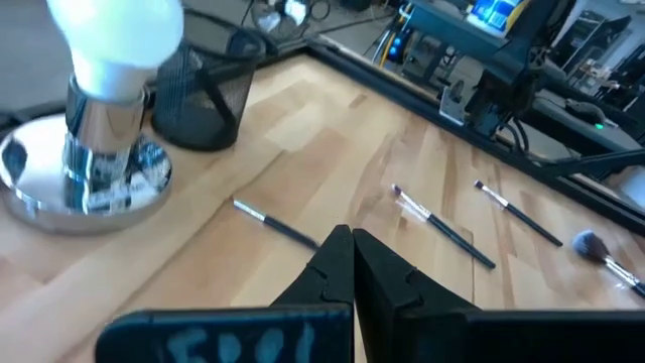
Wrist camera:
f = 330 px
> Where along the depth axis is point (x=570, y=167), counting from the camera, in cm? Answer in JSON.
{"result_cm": 56.4}
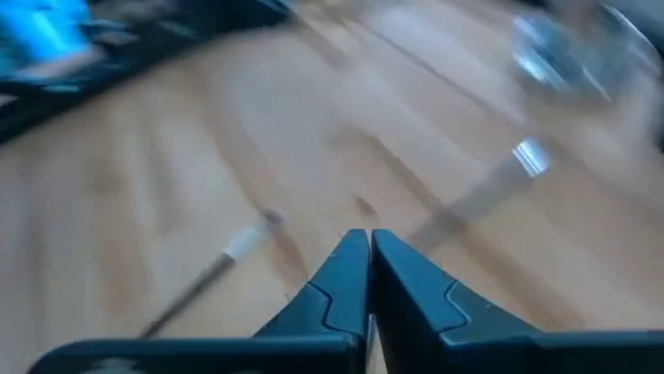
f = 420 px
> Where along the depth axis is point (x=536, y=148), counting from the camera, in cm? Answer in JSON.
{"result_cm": 32.2}
